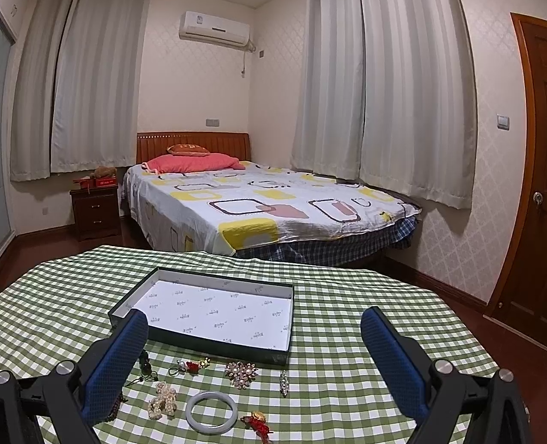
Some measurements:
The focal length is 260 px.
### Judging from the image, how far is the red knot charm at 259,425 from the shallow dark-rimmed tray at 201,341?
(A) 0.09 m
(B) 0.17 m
(B) 0.17 m

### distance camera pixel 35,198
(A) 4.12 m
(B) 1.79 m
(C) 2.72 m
(B) 1.79 m

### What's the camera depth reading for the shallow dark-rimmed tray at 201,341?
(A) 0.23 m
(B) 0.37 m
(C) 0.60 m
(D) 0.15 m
(B) 0.37 m

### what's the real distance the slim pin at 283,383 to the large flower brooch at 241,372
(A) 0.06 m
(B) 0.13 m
(A) 0.06 m

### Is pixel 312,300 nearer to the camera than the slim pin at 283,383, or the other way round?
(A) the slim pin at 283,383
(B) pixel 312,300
(A) the slim pin at 283,383

